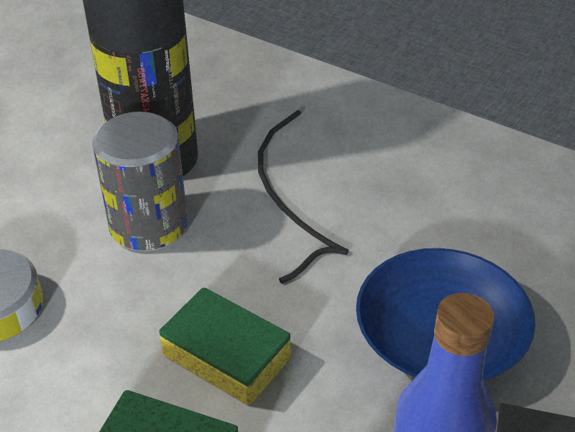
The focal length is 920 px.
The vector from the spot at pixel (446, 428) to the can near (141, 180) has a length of 37.0cm.
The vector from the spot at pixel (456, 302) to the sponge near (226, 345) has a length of 27.7cm.
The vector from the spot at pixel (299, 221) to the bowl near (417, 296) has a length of 13.8cm.
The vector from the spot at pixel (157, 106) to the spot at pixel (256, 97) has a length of 19.0cm.
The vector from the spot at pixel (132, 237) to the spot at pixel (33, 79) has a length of 31.5cm.
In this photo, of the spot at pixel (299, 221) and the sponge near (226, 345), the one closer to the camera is the sponge near (226, 345).
